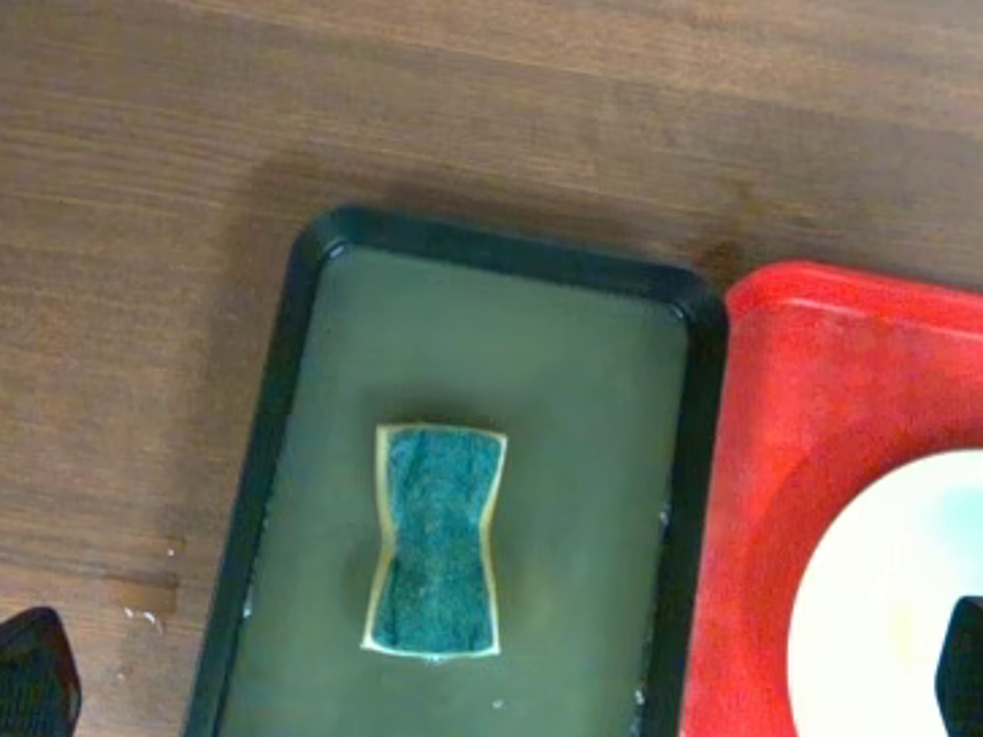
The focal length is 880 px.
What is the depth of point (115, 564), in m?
0.373
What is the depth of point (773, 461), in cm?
40.4
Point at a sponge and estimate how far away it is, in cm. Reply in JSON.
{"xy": [442, 461], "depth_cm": 36.2}
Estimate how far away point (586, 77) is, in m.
0.440
